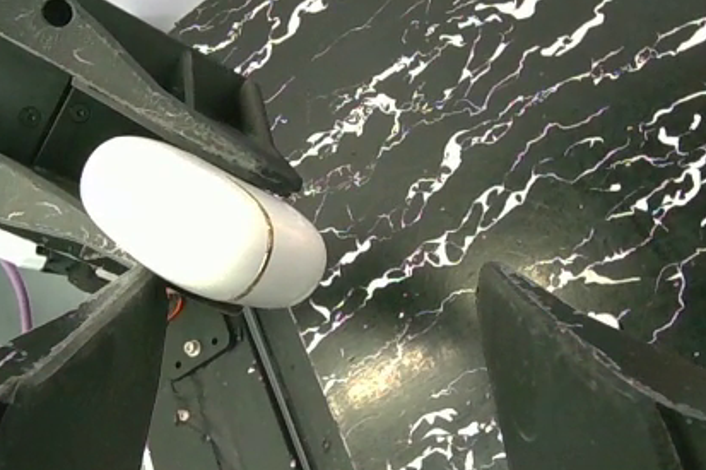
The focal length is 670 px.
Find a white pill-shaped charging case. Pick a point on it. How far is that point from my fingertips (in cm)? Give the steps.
Where the fingertips would meet: at (321, 272), depth ≈ 14.9 cm
White pill-shaped charging case: at (226, 241), depth ≈ 12.9 cm
Ahead = object depth − fingertip depth = 12.9 − 14.9 = -2.0 cm
Right of the fingertips ≈ -1.8 cm
Down from the fingertips ≈ -0.8 cm
Distance = √(ahead² + right² + down²) = √((-2.0)² + (-1.8)² + (-0.8)²) = 2.8 cm
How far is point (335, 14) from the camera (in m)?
0.625
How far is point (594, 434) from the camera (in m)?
0.083
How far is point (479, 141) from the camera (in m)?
0.517
